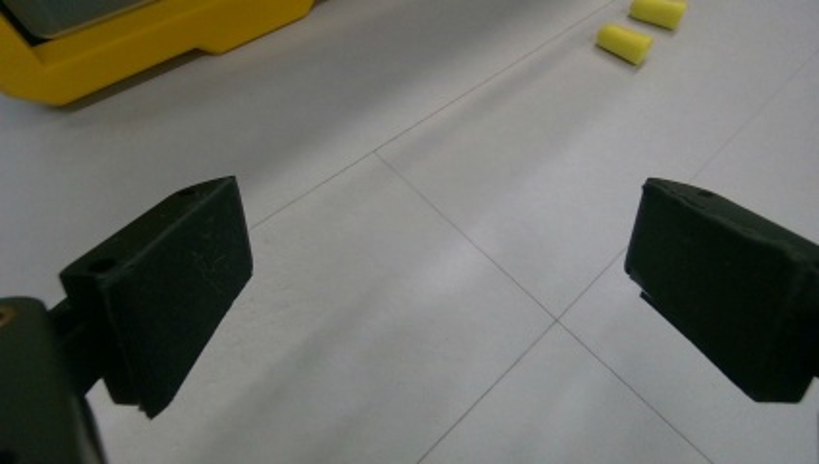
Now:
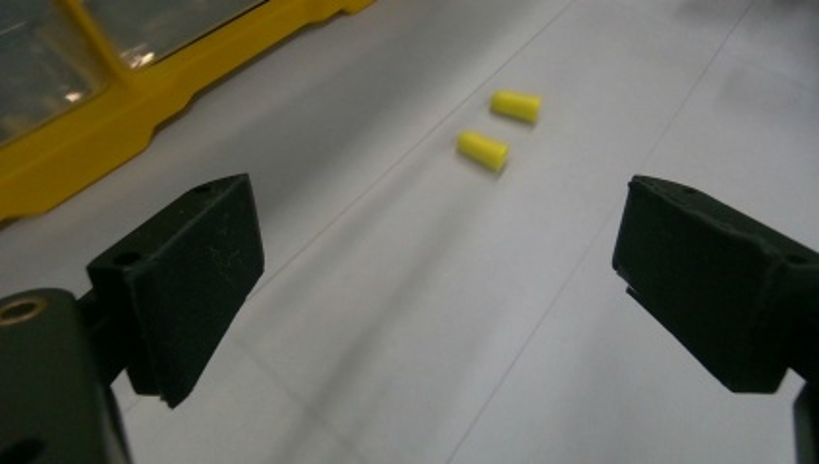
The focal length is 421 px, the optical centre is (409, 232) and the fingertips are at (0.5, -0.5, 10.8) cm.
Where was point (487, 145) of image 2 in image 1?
[630, 37]
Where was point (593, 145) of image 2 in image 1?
[738, 55]
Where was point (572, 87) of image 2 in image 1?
[715, 5]
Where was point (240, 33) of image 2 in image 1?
out of view
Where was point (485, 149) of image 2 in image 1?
[627, 40]
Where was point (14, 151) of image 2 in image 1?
out of view
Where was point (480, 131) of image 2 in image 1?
[621, 26]
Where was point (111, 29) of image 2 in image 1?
out of view
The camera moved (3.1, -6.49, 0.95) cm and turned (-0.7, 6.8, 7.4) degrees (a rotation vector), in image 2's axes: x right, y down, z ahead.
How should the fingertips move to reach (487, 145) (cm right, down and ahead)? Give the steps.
Match in image 1: (630, 37)
Lens distortion: small
Corrected for the turn = (630, 37) rotated by (0.7, -6.8, -7.4) degrees = (545, 18)
Parallax in y = 18 - 145 = -127 px
Pixels from centre = 18 - 232 = -214 px
Depth = (focal length * move down - pixels from centre * move ahead) / parallax = (421 * (-6.49) - (-214) * 0.95) / (-127) = (-2732.29 - (-203.3)) / (-127) = -2528.99 / (-127) = 19.9 cm
Right of the camera = (x - centre x) * depth / focal length = (487 - 409) * 19.9 / 421 = 3.7 cm
Down from the camera = (y - centre y) * depth / focal length = (145 - 232) * 19.9 / 421 = -4.1 cm
From the fingertips = (right, down, depth) - fingertips = (3.7, -4.1, 19.9) - (0.5, -0.5, 10.8) = (3.2, -3.6, 9.1) cm
Would the fingertips close on that exact spot? no
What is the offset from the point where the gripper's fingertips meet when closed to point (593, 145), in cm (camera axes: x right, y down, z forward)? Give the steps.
Match in image 1: (738, 55)
Lens distortion: small
Corrected for the turn = (738, 55) rotated by (0.7, -6.8, -7.4) degrees = (642, 28)
Parallax in y = 28 - 145 = -117 px
Pixels from centre = 28 - 232 = -204 px
Depth = (focal length * move down - pixels from centre * move ahead) / parallax = (421 * (-6.49) - (-204) * 0.95) / (-117) = (-2732.29 - (-193.8)) / (-117) = -2538.49 / (-117) = 21.7 cm
Right of the camera = (x - centre x) * depth / focal length = (593 - 409) * 21.7 / 421 = 9.5 cm
Down from the camera = (y - centre y) * depth / focal length = (145 - 232) * 21.7 / 421 = -4.5 cm
From the fingertips = (right, down, depth) - fingertips = (9.5, -4.5, 21.7) - (0.5, -0.5, 10.8) = (9.0, -4.0, 10.9) cm
Would the fingertips close on that exact spot? no
